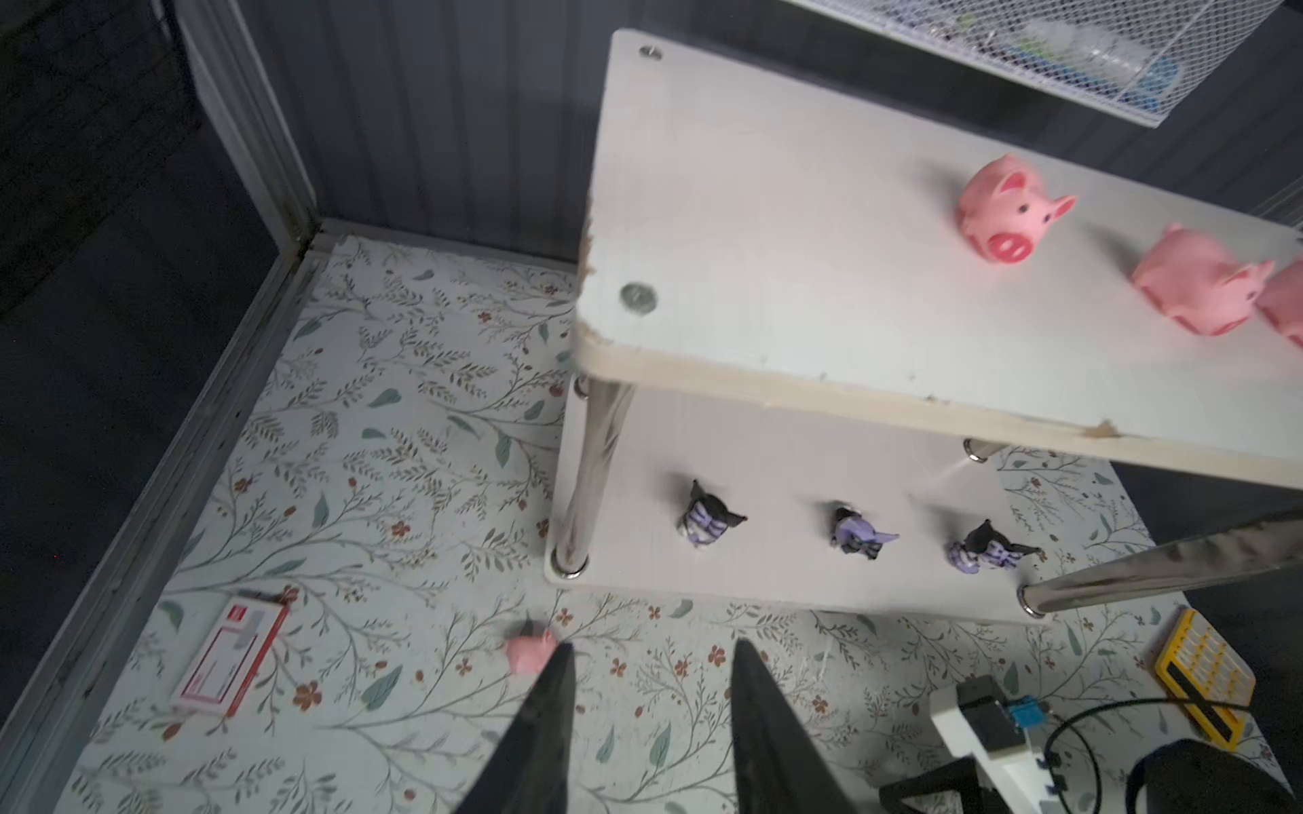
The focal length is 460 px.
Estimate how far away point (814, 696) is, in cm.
42.7
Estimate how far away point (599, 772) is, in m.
0.36
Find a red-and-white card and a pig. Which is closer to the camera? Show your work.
Red-and-white card: at (229, 651), depth ≈ 33.9 cm
Pig: at (531, 651), depth ≈ 38.4 cm
Comparison: 33.9 < 38.4
Answer: red-and-white card
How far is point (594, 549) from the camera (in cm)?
38.2
